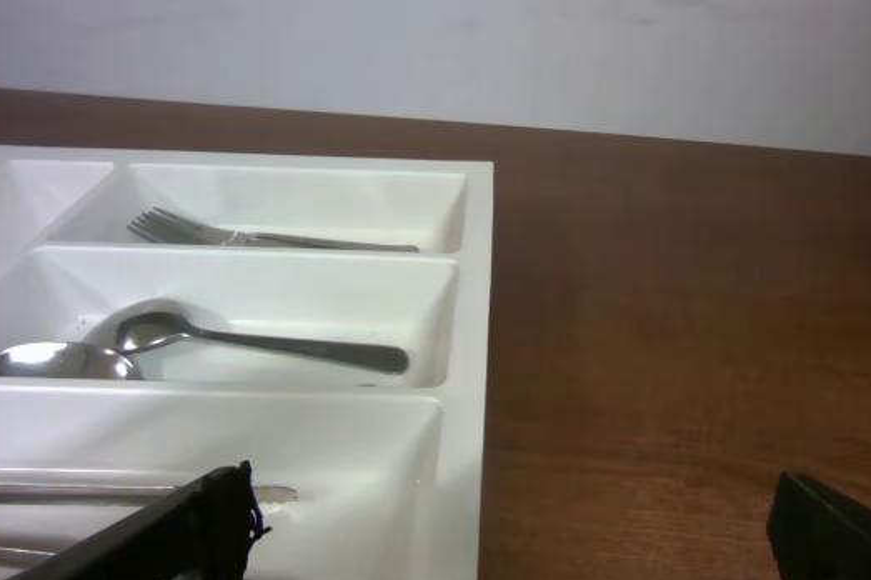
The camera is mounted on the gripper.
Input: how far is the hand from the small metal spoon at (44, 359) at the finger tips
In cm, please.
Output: The gap between the jaw tips and the small metal spoon at (44, 359) is about 28 cm.
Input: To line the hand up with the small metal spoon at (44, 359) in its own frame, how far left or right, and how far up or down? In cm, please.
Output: In the gripper's own frame, pointing the fingers straight at the small metal spoon at (44, 359) calls for a shift of 23 cm left and 6 cm down.
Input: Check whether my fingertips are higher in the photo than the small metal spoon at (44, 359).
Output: No.
